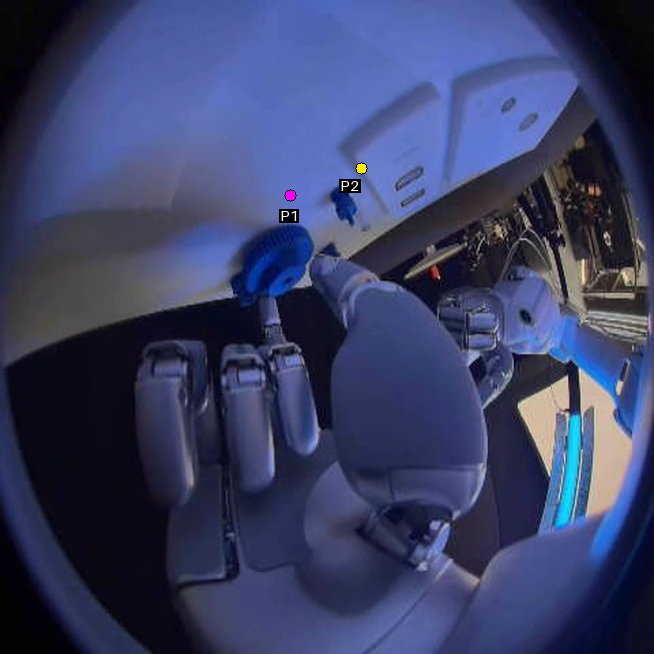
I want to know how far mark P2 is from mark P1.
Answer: 1.6 inches
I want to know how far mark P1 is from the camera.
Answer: 3.7 inches
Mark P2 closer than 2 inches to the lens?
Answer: nope
